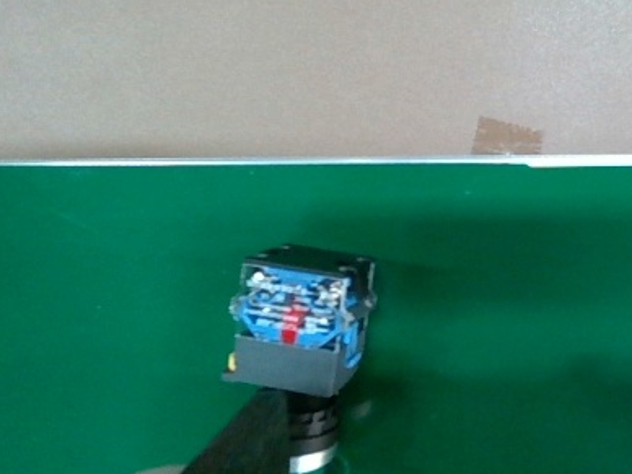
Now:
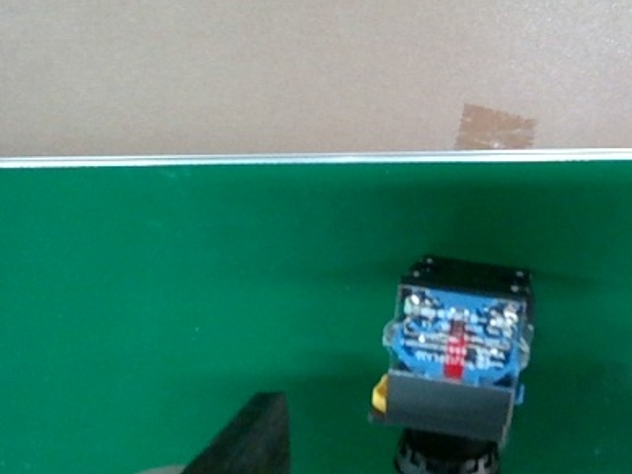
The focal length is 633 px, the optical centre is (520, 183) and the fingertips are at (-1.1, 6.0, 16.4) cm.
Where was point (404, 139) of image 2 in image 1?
[425, 148]
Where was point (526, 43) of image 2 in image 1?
[535, 63]
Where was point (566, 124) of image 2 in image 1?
[570, 136]
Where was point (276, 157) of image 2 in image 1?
[296, 160]
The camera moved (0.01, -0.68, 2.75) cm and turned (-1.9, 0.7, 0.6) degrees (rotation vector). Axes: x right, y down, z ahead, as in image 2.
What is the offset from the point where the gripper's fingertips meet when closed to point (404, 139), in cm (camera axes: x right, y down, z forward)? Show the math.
In image 1: (425, 148)
Lens distortion: small
Corrected for the turn = (425, 148) rotated by (1.9, -0.7, -0.6) degrees = (416, 128)
Parallax in x = 416 - 404 = 12 px
Pixels from centre = 416 - 520 = -104 px
Depth = (focal length × move right - pixels from centre × move ahead) / parallax = (633 × 0.01 - (-104) × 2.75) / 12 = (6.33 - (-286)) / 12 = 292.33 / 12 = 24.4 cm
Right of the camera = (x - centre x) × depth / focal length = (404 - 520) × 24.4 / 633 = -4.5 cm
Down from the camera = (y - centre y) × depth / focal length = (139 - 183) × 24.4 / 633 = -1.7 cm
From the fingertips = (right, down, depth) - fingertips = (-4.5, -1.7, 24.4) - (-1.1, 6.0, 16.4) = (-3.4, -7.7, 8.0) cm
Is that point where the fingertips would close? no
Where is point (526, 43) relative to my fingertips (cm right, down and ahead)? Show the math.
In image 1: (535, 63)
Lens distortion: small
Corrected for the turn = (535, 63) rotated by (1.9, -0.7, -0.6) degrees = (526, 41)
Parallax in y = 41 - 43 = -2 px, too small to triangulate
Depth by eye ≈ 24.1 cm
Right of the camera = (x - centre x) × depth / focal length = (526 - 520) × 24.1 / 633 = 0.2 cm
Down from the camera = (y - centre y) × depth / focal length = (43 - 183) × 24.1 / 633 = -5.3 cm
From the fingertips = (right, down, depth) - fingertips = (0.2, -5.3, 24.1) - (-1.1, 6.0, 16.4) = (1.3, -11.3, 7.7) cm
Is that point where the fingertips would close? no
